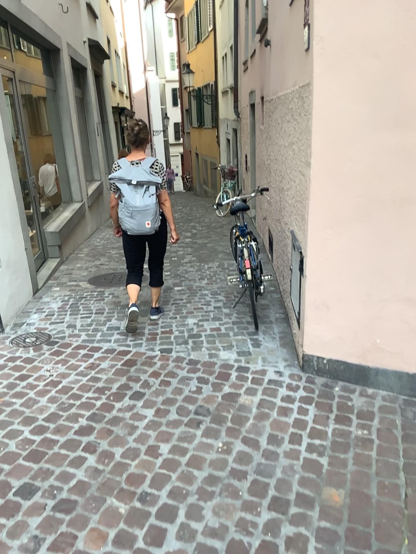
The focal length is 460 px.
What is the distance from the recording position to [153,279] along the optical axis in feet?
12.3

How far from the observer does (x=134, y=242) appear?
3541mm

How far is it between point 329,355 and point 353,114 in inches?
55.0

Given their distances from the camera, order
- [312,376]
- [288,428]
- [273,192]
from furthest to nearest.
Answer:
[273,192], [312,376], [288,428]

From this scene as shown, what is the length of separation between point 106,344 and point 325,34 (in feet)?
7.63

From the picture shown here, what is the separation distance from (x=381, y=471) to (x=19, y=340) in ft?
8.25

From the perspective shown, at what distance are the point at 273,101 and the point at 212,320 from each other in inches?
73.0

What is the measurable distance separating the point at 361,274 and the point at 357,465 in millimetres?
992

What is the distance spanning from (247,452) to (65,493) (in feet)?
2.72

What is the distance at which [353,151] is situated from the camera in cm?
237

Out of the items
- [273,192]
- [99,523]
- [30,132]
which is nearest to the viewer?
[99,523]

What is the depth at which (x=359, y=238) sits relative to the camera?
2.49 meters

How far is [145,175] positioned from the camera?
3.23 meters

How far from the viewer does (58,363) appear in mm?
2963

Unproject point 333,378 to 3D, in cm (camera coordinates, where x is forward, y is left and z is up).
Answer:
(272, -75, -64)

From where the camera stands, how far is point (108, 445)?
223cm

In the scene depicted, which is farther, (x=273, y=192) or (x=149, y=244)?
(x=273, y=192)

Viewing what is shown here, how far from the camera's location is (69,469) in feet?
6.82

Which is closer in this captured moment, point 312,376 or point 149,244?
point 312,376

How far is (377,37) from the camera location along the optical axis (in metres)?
2.15

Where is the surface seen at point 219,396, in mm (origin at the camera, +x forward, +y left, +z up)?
(2605, -67, -710)

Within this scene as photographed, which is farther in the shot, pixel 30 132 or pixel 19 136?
pixel 30 132

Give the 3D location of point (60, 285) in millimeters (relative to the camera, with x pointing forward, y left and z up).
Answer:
(4516, 1439, -145)
